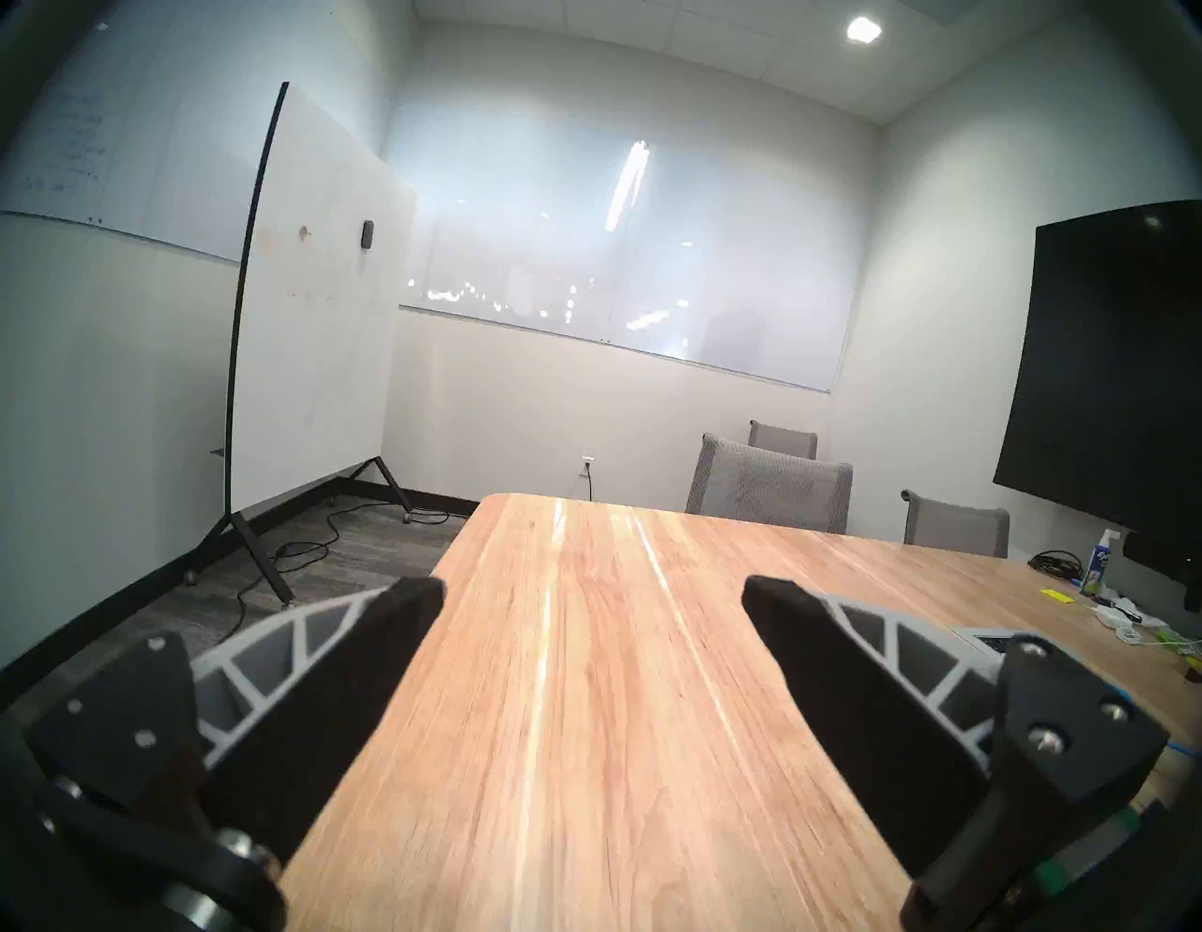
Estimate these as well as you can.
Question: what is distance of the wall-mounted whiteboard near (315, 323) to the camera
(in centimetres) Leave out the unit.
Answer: 177.7

